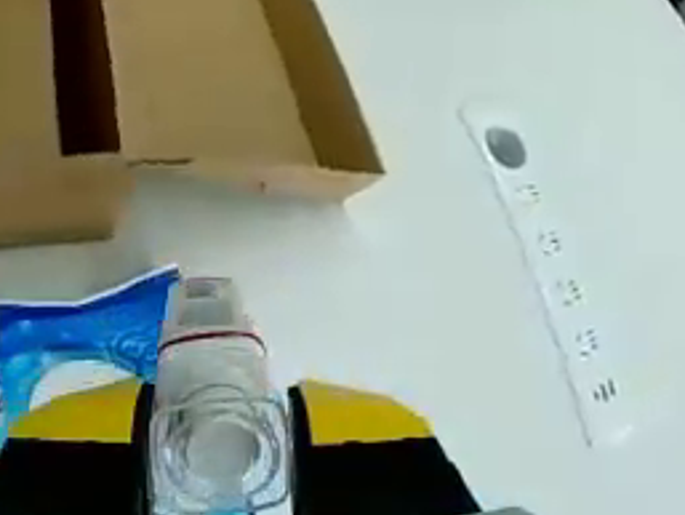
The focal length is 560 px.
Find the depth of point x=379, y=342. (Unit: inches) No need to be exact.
13 in

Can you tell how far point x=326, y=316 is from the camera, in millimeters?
331 mm

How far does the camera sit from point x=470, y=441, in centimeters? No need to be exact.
34 cm

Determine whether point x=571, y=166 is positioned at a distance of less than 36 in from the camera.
Yes

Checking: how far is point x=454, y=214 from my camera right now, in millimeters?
398 mm

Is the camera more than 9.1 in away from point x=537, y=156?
Yes

